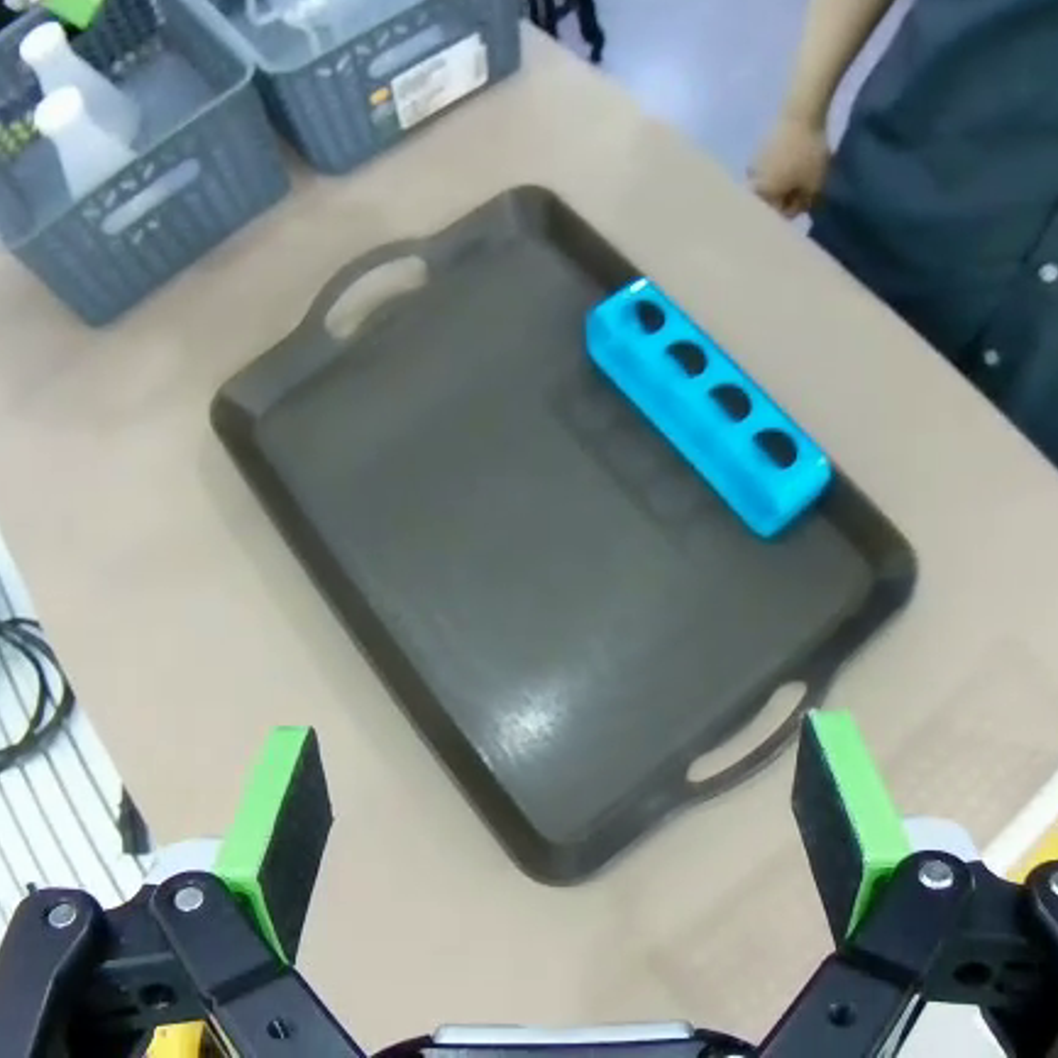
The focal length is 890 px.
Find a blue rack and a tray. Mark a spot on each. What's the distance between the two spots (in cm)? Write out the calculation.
Blue rack: at (739, 441), depth: about 48.7 cm
Tray: at (560, 604), depth: about 51.9 cm
Difference in the image plane: about 13.7 cm
Depth difference = 51.9 - 48.7 = 3.2 cm
Straight-line distance = sqrt(difference in the image plane^2 + depth difference^2) = sqrt(13.7^2 + 3.2^2) = 14.1 cm
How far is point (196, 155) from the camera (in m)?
0.570
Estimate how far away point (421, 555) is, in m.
0.538
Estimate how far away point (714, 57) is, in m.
1.951
